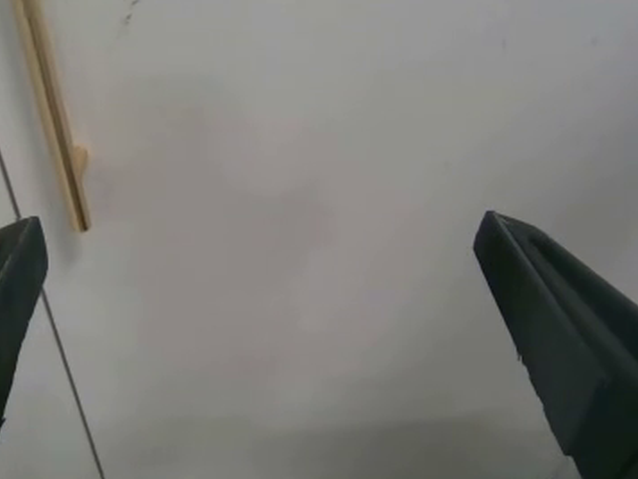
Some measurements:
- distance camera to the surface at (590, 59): 0.251 m
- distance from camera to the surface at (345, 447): 0.419 m
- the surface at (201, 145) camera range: 0.239 m
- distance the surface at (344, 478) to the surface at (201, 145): 0.315 m
